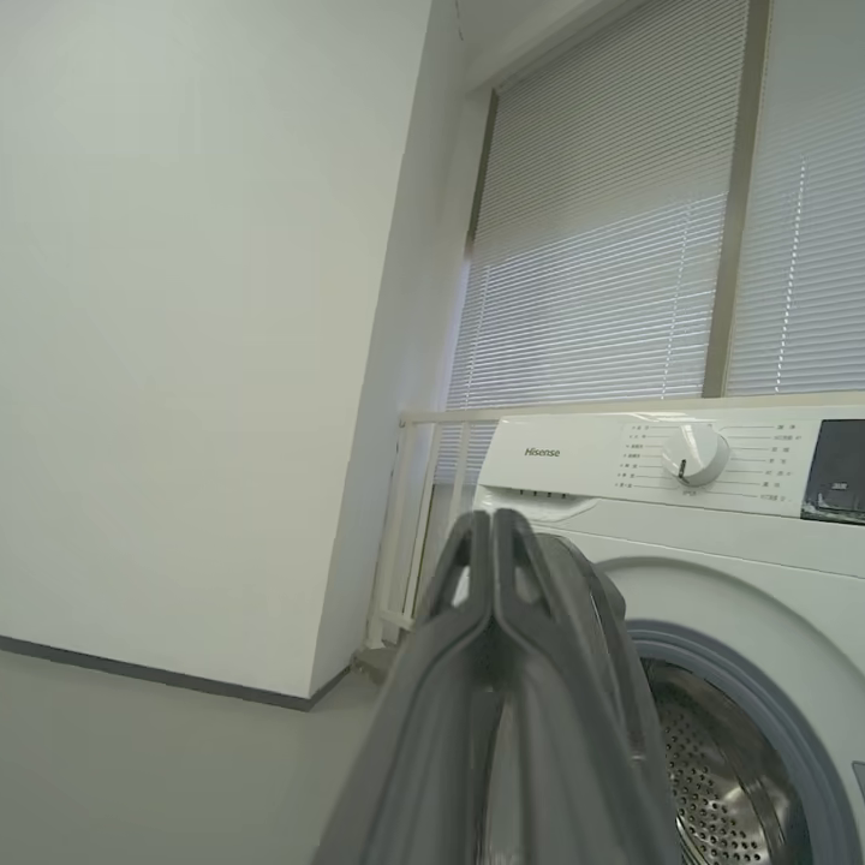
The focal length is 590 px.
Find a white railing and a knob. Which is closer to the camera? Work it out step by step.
White railing: pixel (406, 560), depth ≈ 195.7 cm
Knob: pixel (695, 452), depth ≈ 52.2 cm
Compare the depths: 52.2 < 195.7
Closer: knob
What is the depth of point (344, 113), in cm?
174.7
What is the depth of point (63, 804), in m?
1.11
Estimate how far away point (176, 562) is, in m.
1.76
